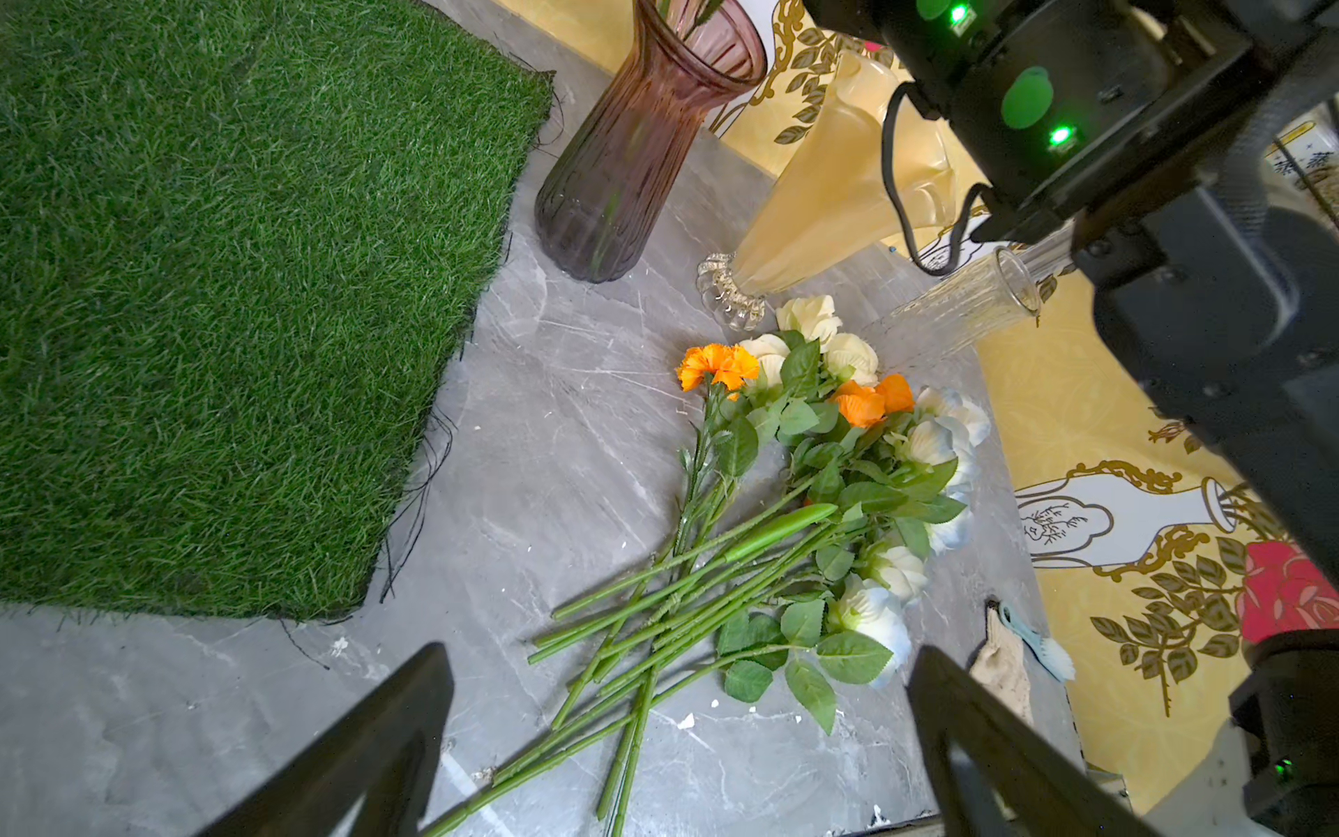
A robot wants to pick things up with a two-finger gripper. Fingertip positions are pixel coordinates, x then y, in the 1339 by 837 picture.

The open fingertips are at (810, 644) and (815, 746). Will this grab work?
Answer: No

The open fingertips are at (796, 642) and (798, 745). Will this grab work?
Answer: Yes

